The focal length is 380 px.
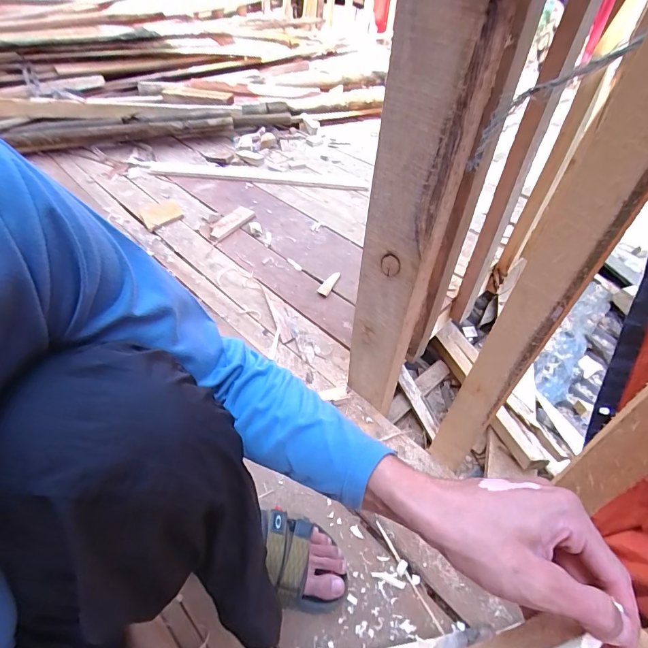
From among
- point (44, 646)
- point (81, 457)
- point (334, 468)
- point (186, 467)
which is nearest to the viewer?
point (81, 457)

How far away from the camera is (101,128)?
1.601 metres

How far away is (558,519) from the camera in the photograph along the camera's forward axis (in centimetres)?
22.8

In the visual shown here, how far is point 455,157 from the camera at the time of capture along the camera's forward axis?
0.374 m

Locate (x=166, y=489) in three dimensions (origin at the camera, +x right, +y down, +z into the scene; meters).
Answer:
(-0.083, 0.088, 0.201)

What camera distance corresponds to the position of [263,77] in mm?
2226

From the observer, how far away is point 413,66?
35.4 cm

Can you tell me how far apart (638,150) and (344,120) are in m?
1.680

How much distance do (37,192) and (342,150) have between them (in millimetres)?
1634

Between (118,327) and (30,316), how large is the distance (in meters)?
0.057

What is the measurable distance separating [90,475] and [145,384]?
0.049 m

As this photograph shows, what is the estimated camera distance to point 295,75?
2.243 m

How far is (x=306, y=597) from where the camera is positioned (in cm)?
51.2

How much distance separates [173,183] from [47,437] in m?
1.430

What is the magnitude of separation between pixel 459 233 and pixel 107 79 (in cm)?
219.0

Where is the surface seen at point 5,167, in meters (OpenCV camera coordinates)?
(-0.156, -0.077, 0.186)

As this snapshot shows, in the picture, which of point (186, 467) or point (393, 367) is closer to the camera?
point (186, 467)

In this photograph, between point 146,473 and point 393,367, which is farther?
point 393,367

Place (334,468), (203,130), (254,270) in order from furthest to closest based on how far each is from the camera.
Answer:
(203,130) > (254,270) > (334,468)

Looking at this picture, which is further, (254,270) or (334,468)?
(254,270)

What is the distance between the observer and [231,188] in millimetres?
1387

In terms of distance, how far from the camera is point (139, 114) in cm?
158.0

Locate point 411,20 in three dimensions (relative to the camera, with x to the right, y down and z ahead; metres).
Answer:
(0.079, -0.273, 0.342)
